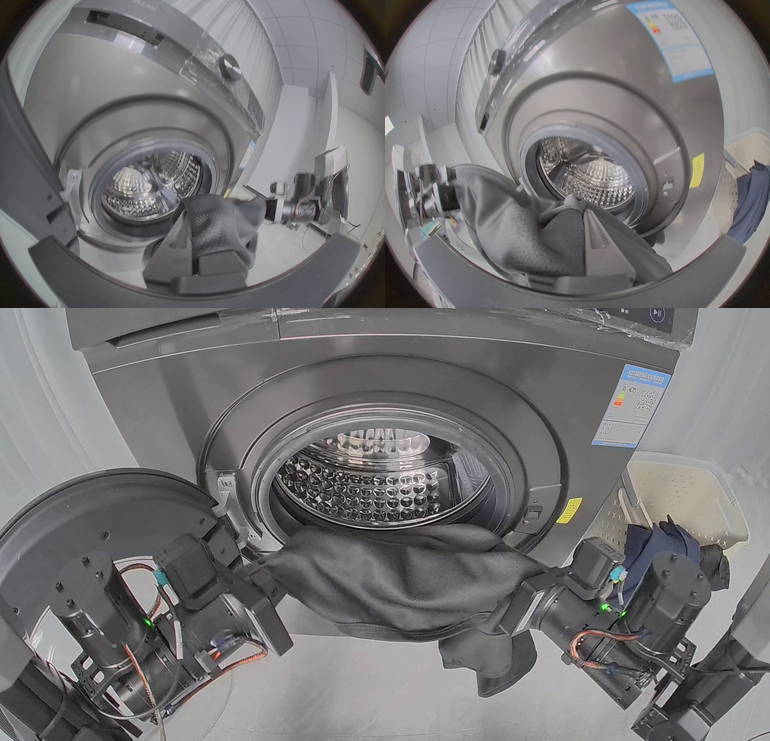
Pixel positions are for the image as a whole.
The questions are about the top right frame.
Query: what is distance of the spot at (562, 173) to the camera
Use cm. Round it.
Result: About 55 cm
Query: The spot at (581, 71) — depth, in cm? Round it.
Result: About 11 cm
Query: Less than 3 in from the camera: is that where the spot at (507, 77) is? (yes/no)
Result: No
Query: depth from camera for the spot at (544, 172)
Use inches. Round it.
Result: About 14 in
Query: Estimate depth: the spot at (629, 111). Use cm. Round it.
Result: About 11 cm
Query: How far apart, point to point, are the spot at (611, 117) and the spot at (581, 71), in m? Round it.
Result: About 0.07 m
